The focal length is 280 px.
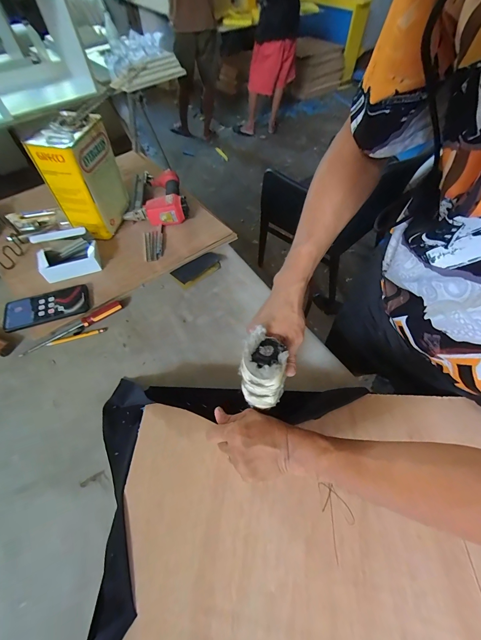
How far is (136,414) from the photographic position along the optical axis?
50.1 cm

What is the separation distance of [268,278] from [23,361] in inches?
56.70

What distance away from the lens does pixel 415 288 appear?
0.35 m

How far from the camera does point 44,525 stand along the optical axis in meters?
0.42

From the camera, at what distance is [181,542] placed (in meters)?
0.36

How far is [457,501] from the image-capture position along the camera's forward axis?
231 millimetres

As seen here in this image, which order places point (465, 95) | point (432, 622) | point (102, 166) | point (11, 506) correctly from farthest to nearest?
point (102, 166) > point (11, 506) > point (432, 622) > point (465, 95)

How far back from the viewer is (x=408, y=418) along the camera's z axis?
1.494ft

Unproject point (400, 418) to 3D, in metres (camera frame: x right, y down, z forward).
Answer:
(0.262, 0.161, 0.455)

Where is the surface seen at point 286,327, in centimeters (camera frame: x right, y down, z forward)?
(6.5, 1.0, 39.3)

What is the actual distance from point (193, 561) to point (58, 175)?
73.9cm

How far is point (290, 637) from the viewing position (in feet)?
1.00

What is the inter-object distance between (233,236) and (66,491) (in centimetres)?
64.2

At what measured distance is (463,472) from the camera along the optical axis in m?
0.24

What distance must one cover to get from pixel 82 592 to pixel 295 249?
1.823 ft

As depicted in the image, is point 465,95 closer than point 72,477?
Yes

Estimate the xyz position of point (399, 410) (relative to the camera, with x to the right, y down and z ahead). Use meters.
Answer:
(0.263, 0.150, 0.459)

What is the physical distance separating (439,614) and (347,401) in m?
0.25

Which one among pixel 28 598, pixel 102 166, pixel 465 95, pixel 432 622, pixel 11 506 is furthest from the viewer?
pixel 102 166

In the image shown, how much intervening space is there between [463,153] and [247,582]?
0.49 m

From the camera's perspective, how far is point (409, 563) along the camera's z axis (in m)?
0.34

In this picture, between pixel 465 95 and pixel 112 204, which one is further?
pixel 112 204

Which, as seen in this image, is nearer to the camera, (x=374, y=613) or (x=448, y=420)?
(x=374, y=613)
